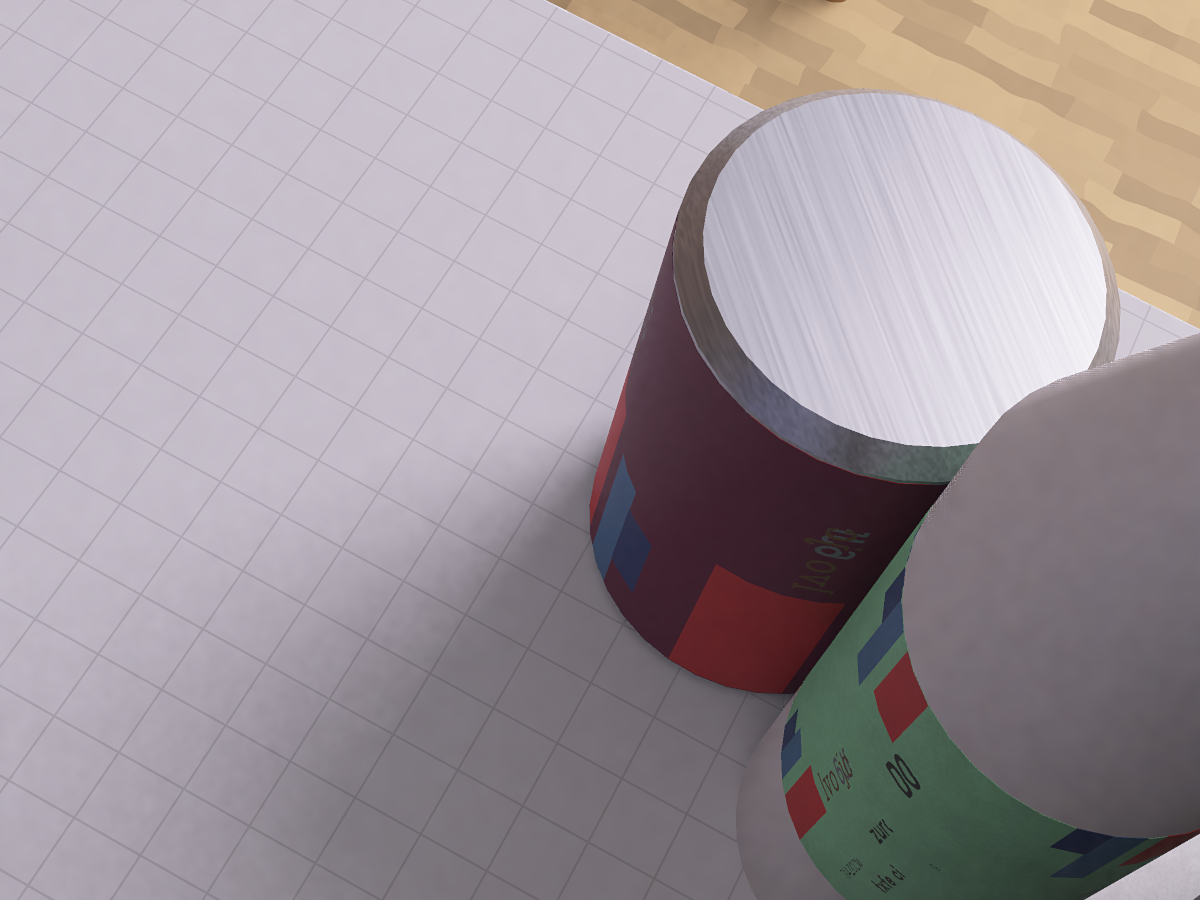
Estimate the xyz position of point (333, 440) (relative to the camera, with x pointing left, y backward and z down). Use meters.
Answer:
(0.056, -0.378, -0.002)

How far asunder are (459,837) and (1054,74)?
104.2 cm

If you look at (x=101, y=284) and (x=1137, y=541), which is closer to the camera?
(x=1137, y=541)

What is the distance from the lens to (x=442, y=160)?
41.3cm

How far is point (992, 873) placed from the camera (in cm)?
26.6

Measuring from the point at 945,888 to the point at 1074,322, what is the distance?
0.091 meters

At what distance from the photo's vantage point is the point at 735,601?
324 mm

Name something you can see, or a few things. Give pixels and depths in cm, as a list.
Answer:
- can (830, 367): 27.3 cm

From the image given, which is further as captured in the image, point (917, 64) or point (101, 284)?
point (917, 64)

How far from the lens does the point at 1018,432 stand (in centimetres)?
22.9

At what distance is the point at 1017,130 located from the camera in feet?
4.060

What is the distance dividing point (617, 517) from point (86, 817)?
11.5cm

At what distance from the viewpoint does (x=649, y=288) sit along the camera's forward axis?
15.95 inches

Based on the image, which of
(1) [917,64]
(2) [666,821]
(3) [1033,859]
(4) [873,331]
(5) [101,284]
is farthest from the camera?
(1) [917,64]

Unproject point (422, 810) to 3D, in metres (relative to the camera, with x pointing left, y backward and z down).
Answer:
(0.034, -0.345, 0.070)

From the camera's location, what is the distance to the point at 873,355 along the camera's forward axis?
27.5 cm

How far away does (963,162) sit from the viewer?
0.964ft

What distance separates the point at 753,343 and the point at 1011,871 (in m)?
0.087
